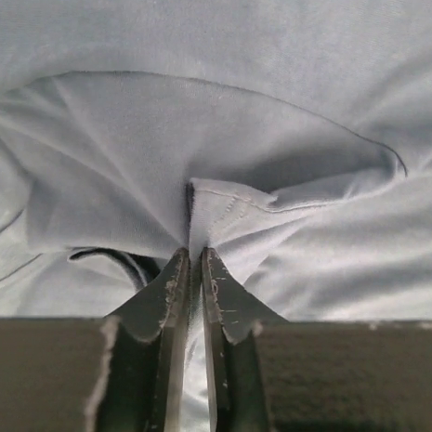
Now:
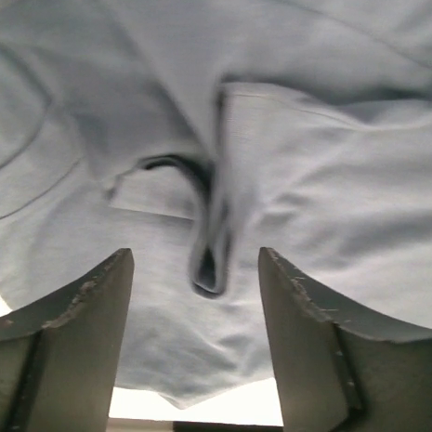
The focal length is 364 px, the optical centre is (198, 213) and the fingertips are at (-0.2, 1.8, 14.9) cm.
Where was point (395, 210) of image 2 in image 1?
[359, 266]
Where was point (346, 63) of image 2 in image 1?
[301, 142]
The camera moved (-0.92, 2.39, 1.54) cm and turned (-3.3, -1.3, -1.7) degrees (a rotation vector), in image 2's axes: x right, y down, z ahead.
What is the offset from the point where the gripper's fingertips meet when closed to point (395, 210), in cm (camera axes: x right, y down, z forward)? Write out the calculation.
Same point in image 1: (359, 266)
Lens distortion: small
Without the rotation = (359, 266) rotated by (3.3, 1.3, 1.7) degrees = (366, 250)
Disparity in y = 250 - 210 = 40 px
Pixels from centre = 250 - 213 = 37 px
Depth = (focal length * move down - pixels from centre * move ahead) / disparity = (364 * 2.39 - 37 * 1.54) / 40 = (869.96 - 56.98) / 40 = 812.98 / 40 = 20.3 cm
Right of the camera = (x - centre x) * depth / focal length = (395 - 198) * 20.3 / 364 = 11.0 cm
Down from the camera = (y - centre y) * depth / focal length = (210 - 213) * 20.3 / 364 = -0.2 cm
Offset = (right, down, depth) - fingertips = (11.0, -0.2, 20.3) - (-0.2, 1.8, 14.9) = (11.2, -2.0, 5.4) cm
Is that point where the fingertips would close? no
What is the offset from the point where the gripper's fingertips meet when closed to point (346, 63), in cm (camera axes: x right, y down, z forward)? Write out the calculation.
Same point in image 1: (301, 142)
Lens distortion: small
Without the rotation = (301, 142) rotated by (3.3, 1.3, 1.7) degrees = (314, 123)
Disparity in y = 123 - 63 = 60 px
Pixels from centre = 123 - 213 = -90 px
Depth = (focal length * move down - pixels from centre * move ahead) / disparity = (364 * 2.39 - (-90) * 1.54) / 60 = (869.96 - (-138.6)) / 60 = 1008.56 / 60 = 16.8 cm
Right of the camera = (x - centre x) * depth / focal length = (346 - 198) * 16.8 / 364 = 6.8 cm
Down from the camera = (y - centre y) * depth / focal length = (63 - 213) * 16.8 / 364 = -6.9 cm
Offset = (right, down, depth) - fingertips = (6.8, -6.9, 16.8) - (-0.2, 1.8, 14.9) = (7.0, -8.7, 1.9) cm
Is that point where the fingertips would close? no
